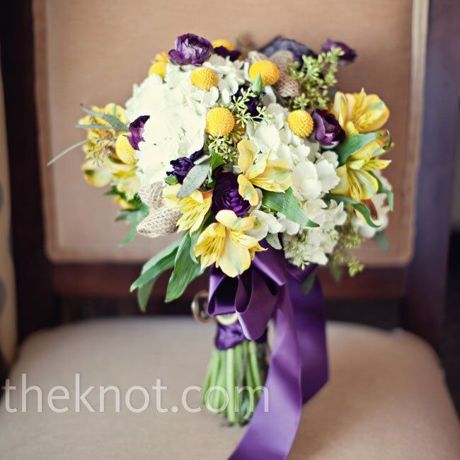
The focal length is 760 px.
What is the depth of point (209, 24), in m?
0.83
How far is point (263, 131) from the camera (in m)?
0.65
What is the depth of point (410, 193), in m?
0.87
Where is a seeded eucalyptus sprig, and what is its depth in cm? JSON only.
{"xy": [315, 78], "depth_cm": 70.1}
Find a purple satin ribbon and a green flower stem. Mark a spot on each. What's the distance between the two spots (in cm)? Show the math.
Purple satin ribbon: pixel (286, 349), depth ≈ 73.3 cm
Green flower stem: pixel (231, 385), depth ≈ 75.8 cm
Gap in the image plane ≈ 6.7 cm
Depth gap = 75.8 - 73.3 = 2.5 cm
Distance = sqrt(gap in the image plane^2 + depth gap^2) = sqrt(6.7^2 + 2.5^2) = 7.2 cm
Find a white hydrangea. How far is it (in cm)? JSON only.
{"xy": [168, 121], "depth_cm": 64.6}
